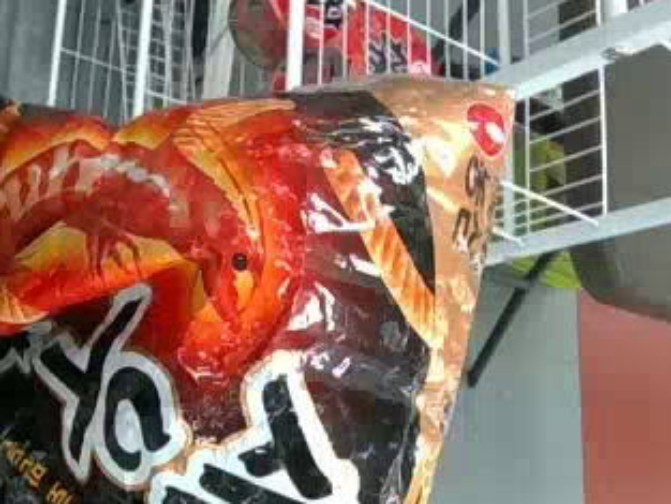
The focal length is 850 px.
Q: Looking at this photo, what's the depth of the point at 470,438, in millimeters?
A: Somewhere near 467 millimeters.
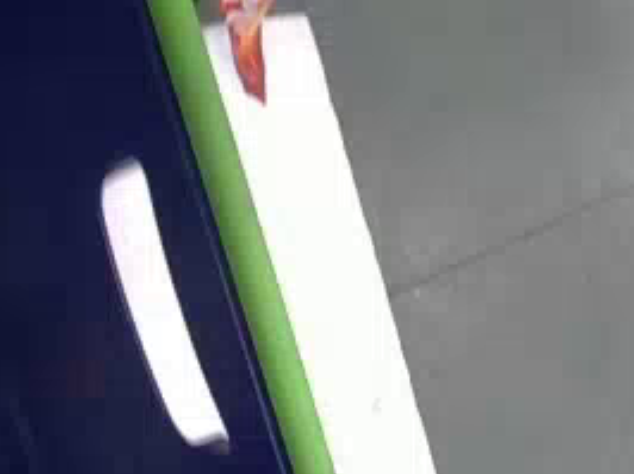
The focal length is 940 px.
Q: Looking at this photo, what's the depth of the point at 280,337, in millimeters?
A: Somewhere near 307 millimeters.
